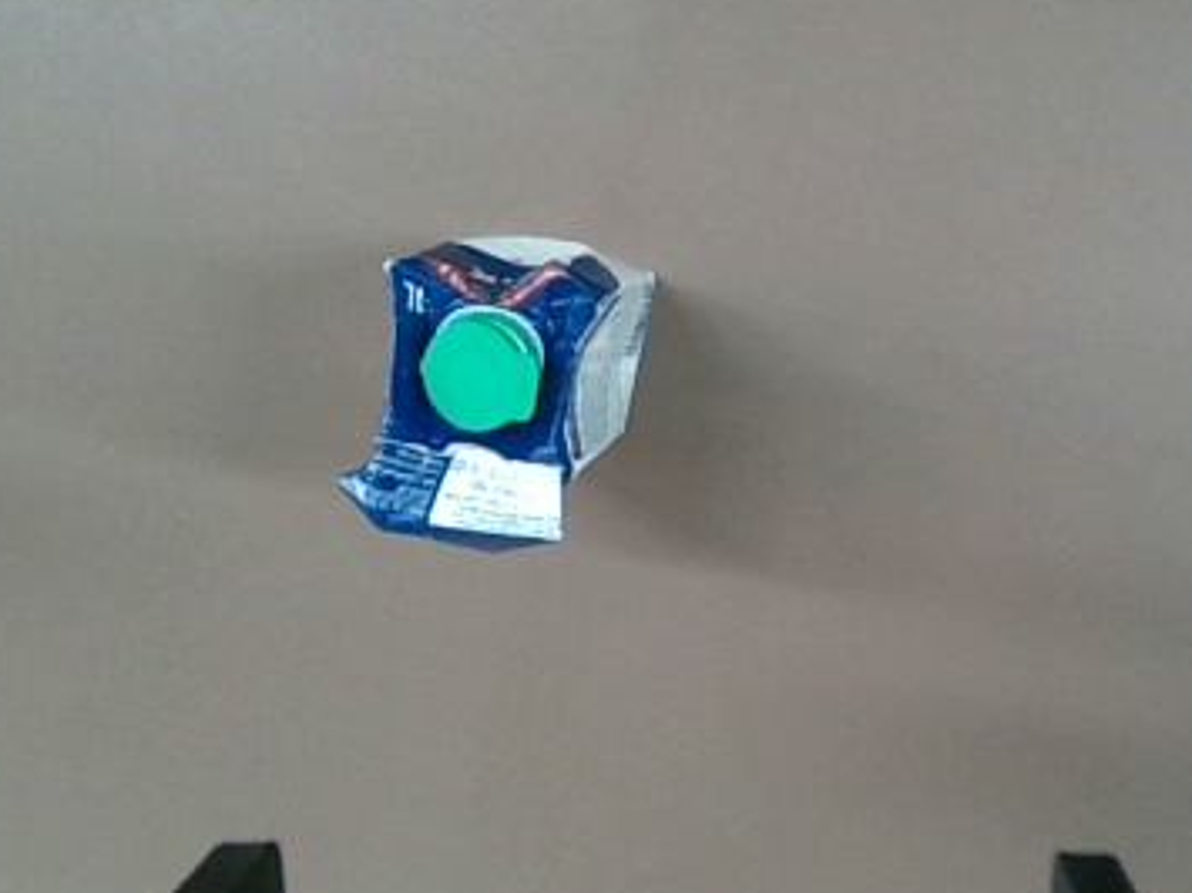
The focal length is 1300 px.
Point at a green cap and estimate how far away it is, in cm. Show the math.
Location: (485, 354)
Endpoints: (481, 307), (481, 431)
Size in the image = 431 - 307 = 124 px
Real size ≈ 3.5 cm
Depth = focal length * real size / size in the image = 1300 * 3.5 / 124 = 36.7 cm
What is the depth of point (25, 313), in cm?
54.5
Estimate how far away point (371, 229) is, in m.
0.542
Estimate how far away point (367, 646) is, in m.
0.573
